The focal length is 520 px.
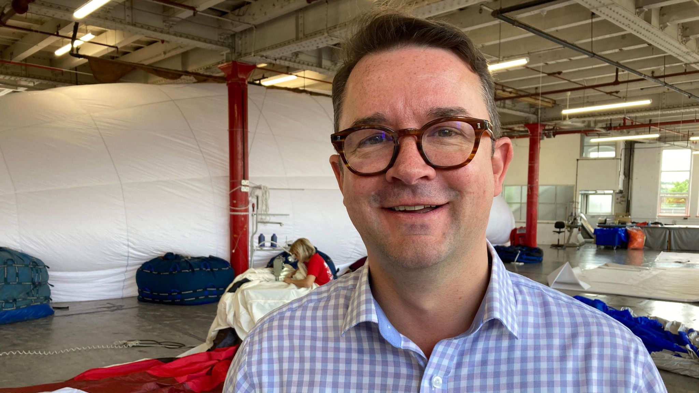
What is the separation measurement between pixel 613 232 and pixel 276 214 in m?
15.0

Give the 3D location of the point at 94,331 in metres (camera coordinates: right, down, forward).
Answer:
(-3.28, 1.74, 6.64)

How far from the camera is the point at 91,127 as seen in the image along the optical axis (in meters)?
9.30

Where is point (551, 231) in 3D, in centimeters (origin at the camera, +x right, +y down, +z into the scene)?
(897, 155, 2288)

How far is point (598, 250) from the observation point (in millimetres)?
18453

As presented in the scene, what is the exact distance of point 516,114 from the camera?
1764cm

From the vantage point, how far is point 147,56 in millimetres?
13055

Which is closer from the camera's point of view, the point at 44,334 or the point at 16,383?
the point at 16,383

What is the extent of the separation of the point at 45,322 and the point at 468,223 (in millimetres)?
7801

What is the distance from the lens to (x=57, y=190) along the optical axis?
852 centimetres

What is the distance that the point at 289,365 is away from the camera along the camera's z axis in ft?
3.58

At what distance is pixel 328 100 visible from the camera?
12.4 meters

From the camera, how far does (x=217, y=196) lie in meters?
9.88

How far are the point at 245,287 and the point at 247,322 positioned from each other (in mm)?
445

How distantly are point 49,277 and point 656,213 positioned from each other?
25443 mm

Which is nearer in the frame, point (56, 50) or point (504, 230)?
point (56, 50)

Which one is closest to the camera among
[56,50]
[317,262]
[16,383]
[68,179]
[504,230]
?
[16,383]

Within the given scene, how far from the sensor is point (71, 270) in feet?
28.2

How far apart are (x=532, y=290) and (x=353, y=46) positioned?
2.23 feet

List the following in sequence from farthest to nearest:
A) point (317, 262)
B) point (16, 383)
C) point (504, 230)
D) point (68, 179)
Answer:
1. point (504, 230)
2. point (68, 179)
3. point (317, 262)
4. point (16, 383)

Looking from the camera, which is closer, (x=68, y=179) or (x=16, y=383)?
(x=16, y=383)

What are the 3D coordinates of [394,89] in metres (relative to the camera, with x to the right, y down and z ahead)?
(0.09, -0.22, 1.06)

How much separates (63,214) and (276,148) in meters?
4.15
